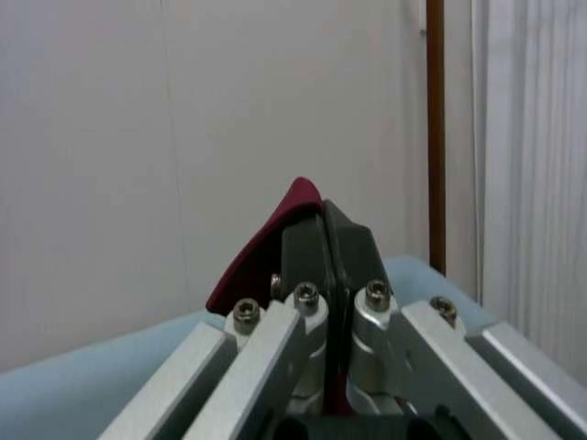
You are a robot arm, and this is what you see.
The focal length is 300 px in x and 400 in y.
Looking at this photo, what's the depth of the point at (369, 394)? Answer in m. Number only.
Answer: 0.10
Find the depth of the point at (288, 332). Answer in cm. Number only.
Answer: 8
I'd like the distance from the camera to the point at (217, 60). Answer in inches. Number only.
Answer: 27
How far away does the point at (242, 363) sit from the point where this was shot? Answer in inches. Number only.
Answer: 3
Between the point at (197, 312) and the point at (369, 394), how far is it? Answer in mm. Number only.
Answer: 653
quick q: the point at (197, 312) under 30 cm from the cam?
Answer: no
